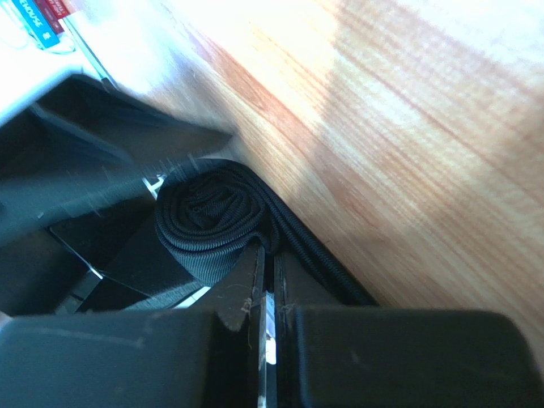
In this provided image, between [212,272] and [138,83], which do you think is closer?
[212,272]

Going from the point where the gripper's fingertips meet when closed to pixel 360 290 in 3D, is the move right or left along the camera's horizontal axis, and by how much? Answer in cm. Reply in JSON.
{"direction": "right", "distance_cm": 2.6}

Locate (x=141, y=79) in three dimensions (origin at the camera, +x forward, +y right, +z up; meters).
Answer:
(0.264, -0.095, 0.090)

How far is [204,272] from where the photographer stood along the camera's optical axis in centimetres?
14.2

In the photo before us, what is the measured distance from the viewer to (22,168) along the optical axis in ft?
0.424

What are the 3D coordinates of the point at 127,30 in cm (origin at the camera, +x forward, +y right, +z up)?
(19.7, -7.8, 9.4)

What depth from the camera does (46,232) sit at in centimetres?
16.0

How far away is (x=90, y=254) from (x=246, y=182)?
9.3cm

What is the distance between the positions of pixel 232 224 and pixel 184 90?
0.068m

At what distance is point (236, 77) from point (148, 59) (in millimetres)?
121

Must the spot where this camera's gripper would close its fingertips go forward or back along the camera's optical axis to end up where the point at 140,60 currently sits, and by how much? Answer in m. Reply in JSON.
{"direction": "forward", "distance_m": 0.069}

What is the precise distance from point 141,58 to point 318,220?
160 millimetres

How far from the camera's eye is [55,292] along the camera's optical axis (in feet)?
0.561

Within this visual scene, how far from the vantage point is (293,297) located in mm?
85

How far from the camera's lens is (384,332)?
33 mm

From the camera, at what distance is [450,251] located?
61 millimetres

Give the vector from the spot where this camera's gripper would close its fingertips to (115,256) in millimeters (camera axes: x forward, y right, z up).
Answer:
(41, -82, -11)

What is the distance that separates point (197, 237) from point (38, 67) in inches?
23.14

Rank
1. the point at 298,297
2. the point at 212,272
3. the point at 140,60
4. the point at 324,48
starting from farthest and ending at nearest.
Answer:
the point at 140,60 → the point at 212,272 → the point at 298,297 → the point at 324,48

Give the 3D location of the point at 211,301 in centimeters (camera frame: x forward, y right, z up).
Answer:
(8.3, -1.4, -2.2)

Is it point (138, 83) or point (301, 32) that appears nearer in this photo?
point (301, 32)

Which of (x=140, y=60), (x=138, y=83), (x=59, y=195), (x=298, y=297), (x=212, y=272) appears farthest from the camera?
(x=138, y=83)

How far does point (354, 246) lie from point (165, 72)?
0.133m

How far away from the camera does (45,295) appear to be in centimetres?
16.7

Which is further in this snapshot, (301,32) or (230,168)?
(230,168)

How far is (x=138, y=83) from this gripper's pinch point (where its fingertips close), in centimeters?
21.0

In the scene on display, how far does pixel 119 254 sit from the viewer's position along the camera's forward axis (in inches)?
7.49
